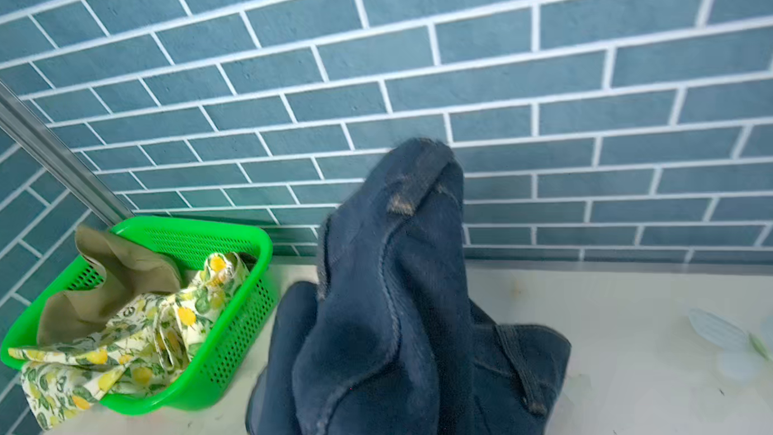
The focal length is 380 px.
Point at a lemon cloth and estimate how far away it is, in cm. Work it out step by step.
Pixel: (136, 357)
Opposite edges: (27, 397), (227, 302)
Span in pixels = √((227 - 27)² + (397 - 302)²) = 221 px
Real span ≈ 28.5 cm
Depth = focal length · real span / span in pixels = 380 · 28.5 / 221 = 49.0 cm
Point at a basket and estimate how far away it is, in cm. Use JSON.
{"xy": [180, 237], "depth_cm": 62.7}
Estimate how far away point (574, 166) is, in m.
0.415
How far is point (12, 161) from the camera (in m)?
0.560
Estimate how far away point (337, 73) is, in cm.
40.0
